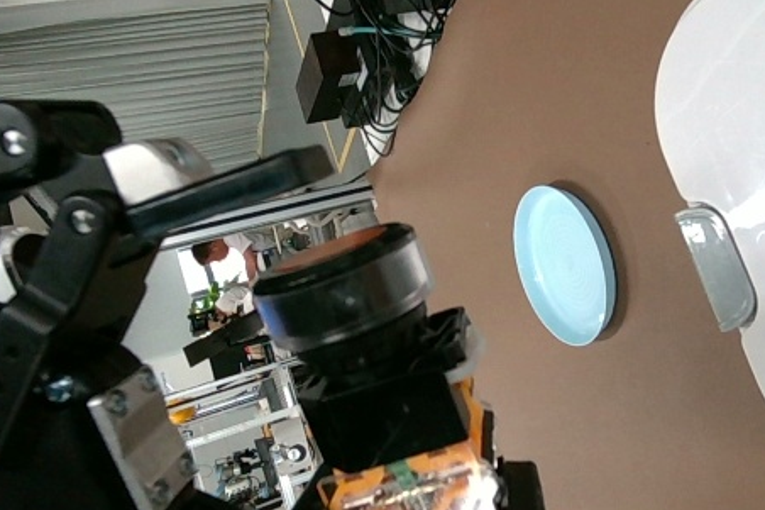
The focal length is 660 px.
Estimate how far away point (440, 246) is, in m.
1.109
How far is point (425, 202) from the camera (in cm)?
112.5
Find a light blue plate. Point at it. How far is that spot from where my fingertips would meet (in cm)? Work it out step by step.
Where the fingertips would meet: at (424, 495), depth ≈ 16.4 cm
Light blue plate: at (559, 241), depth ≈ 73.9 cm
Ahead = object depth − fingertip depth = 73.9 − 16.4 = 57.5 cm
Right of the fingertips ≈ 11.4 cm
Down from the fingertips ≈ -7.7 cm
Total distance = √(ahead² + right² + down²) = √(57.5² + 11.4² + (-7.7)²) = 59.1 cm
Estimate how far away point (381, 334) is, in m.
0.126
